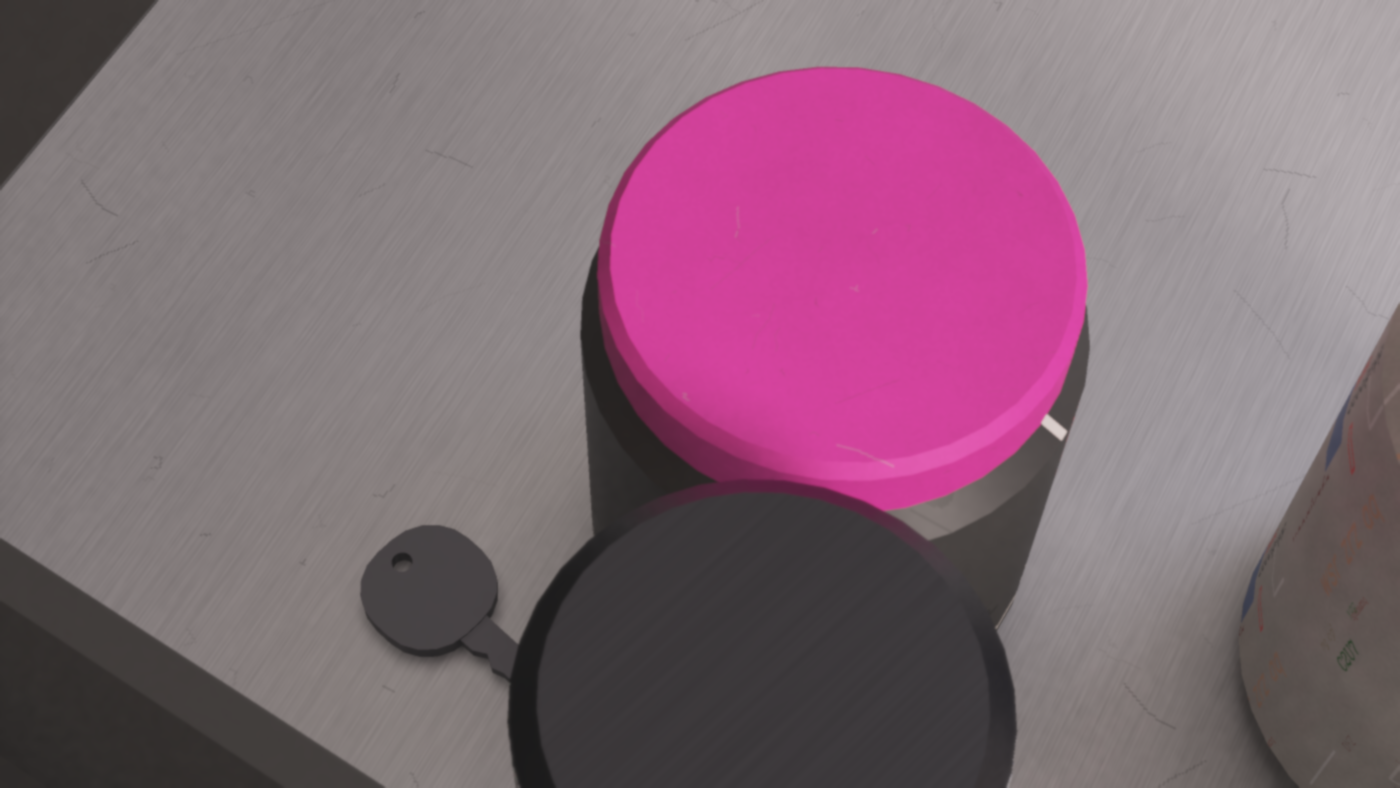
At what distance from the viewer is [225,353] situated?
17.86 inches

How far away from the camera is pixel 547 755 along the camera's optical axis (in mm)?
285

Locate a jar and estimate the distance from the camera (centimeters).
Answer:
(841, 312), 34.6 centimeters

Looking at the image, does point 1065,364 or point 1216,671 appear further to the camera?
point 1216,671

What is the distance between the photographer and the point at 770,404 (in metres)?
0.338

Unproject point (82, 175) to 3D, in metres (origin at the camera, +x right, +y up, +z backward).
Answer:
(-0.129, 0.046, -0.474)

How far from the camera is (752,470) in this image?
0.338 metres

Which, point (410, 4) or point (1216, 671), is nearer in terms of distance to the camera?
point (1216, 671)

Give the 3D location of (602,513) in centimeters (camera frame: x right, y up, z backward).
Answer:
(-1.7, -2.1, -39.6)

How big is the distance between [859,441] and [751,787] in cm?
6.9

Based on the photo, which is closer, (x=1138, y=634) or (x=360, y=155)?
(x=1138, y=634)

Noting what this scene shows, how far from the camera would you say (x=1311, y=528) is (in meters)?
0.372

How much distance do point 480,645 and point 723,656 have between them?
13.6 cm

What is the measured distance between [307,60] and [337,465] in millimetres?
100

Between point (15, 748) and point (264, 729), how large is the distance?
0.122 m

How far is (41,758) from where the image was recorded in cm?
38.3

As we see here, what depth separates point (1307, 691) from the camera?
0.386 metres

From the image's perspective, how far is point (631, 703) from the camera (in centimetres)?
28.9
